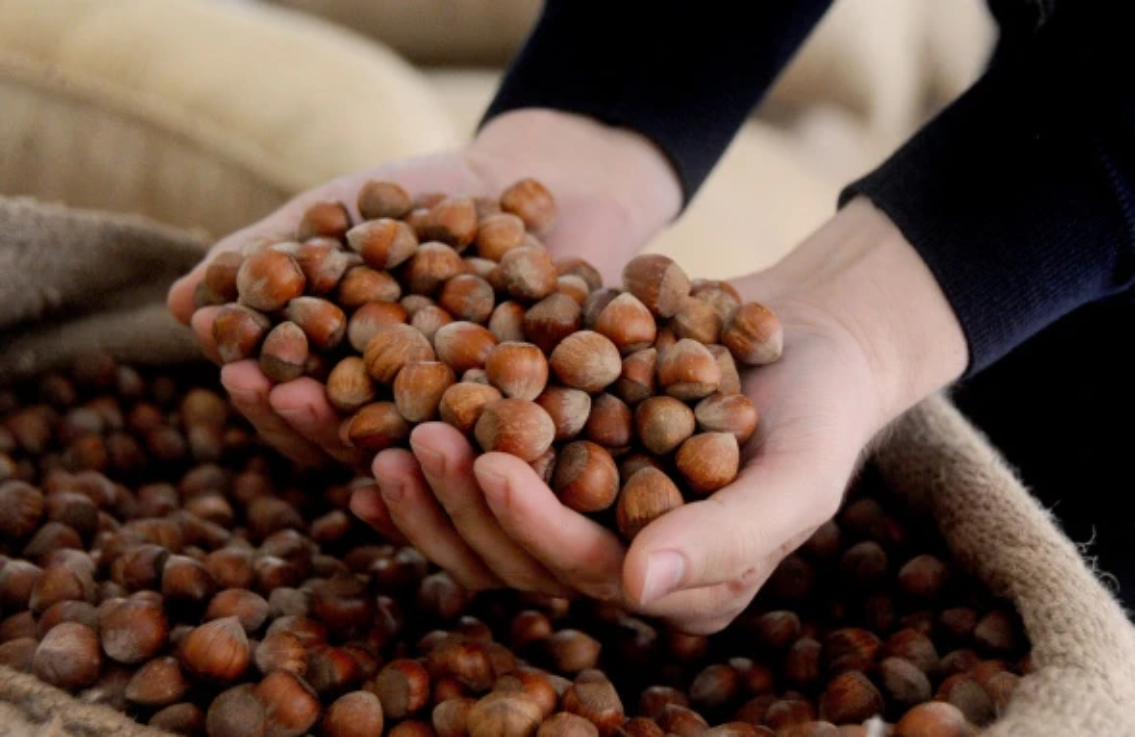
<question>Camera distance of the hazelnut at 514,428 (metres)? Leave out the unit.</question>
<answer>0.462</answer>
